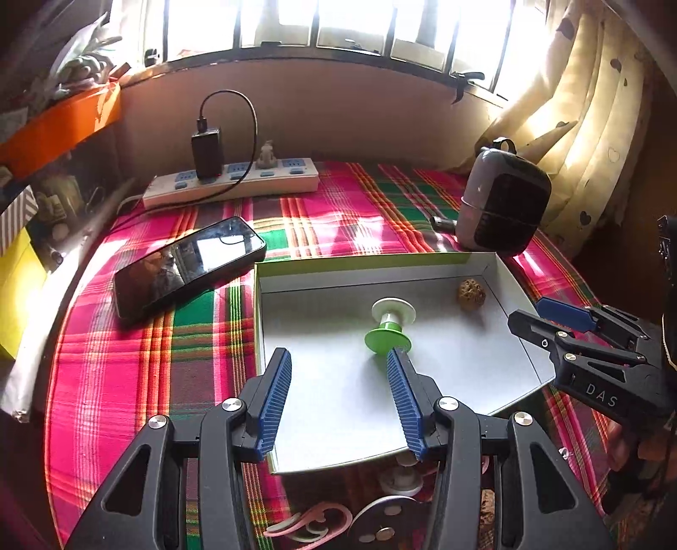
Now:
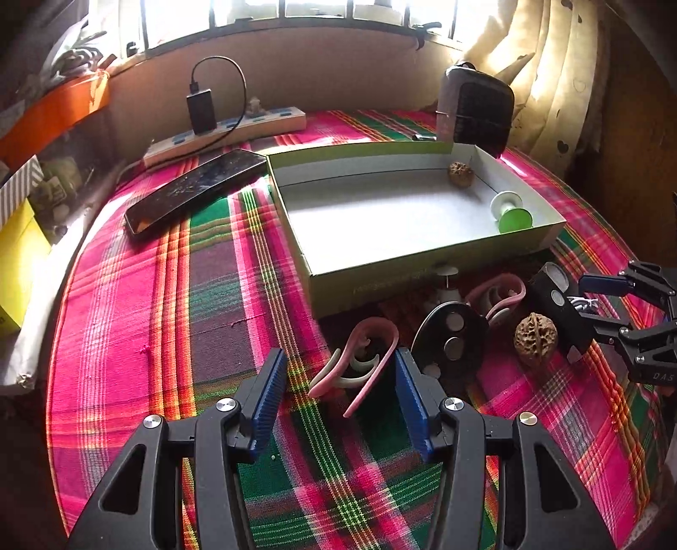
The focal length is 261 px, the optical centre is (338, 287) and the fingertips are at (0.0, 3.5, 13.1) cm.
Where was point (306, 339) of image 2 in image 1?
[269, 487]
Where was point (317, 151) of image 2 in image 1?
[314, 263]
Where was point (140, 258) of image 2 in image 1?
[125, 347]
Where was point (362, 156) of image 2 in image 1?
[365, 269]
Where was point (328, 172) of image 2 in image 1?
[324, 283]
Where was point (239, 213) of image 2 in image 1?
[223, 322]
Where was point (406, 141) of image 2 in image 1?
[419, 238]
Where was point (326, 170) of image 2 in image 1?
[321, 281]
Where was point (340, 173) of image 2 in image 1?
[337, 284]
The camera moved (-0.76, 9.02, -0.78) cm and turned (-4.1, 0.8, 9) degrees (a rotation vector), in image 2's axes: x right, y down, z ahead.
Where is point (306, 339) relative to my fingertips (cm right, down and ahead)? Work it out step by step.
In image 1: (269, 487)
Lens distortion: too large to triangulate
Depth by eye ~ 13.5 cm
Right of the camera = (x - centre x) * depth / focal length = (306 - 338) * 13.5 / 261 = -1.7 cm
Down from the camera = (y - centre y) * depth / focal length = (339 - 287) * 13.5 / 261 = 2.7 cm
From the fingertips = (right, down, depth) - fingertips = (-1.7, 2.7, 13.5) - (0.0, 3.5, 13.1) = (-1.7, -0.8, 0.4) cm
Would the fingertips close on that exact spot? maybe
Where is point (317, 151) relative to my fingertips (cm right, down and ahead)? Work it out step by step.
In image 1: (314, 263)
Lens distortion: too large to triangulate
Depth by eye ~ 20.7 cm
Right of the camera ~ -1.8 cm
Down from the camera ~ -12.0 cm
From the fingertips = (right, down, depth) - fingertips = (-1.8, -12.0, 20.7) - (0.0, 3.5, 13.1) = (-1.8, -15.5, 7.6) cm
Would the fingertips close on that exact spot? no
